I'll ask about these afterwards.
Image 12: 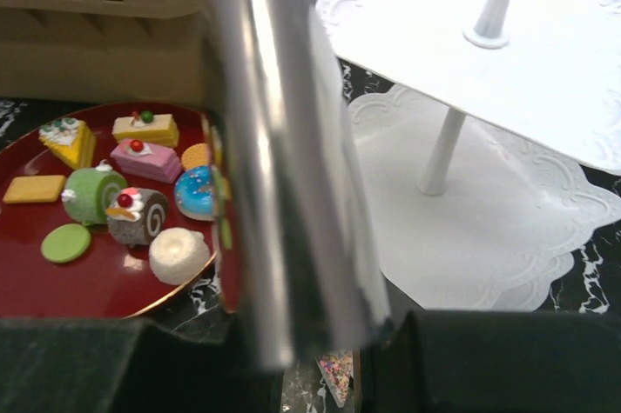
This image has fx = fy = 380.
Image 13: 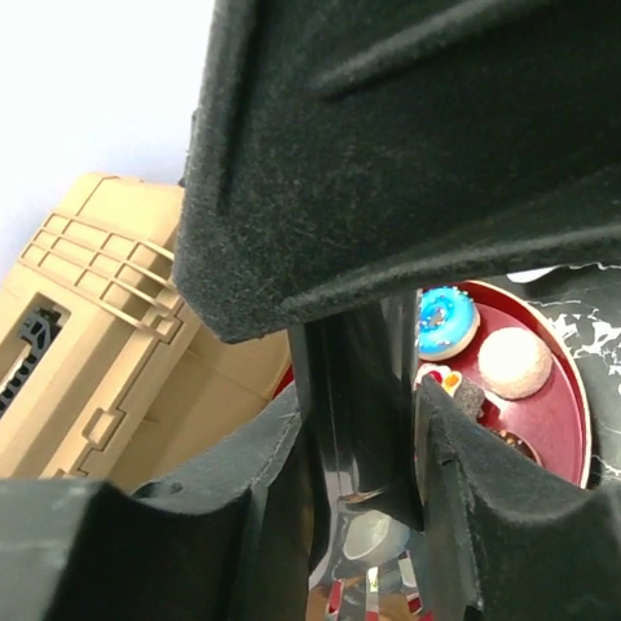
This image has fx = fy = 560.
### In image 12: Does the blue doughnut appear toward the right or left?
left

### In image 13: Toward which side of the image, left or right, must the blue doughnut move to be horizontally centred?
left

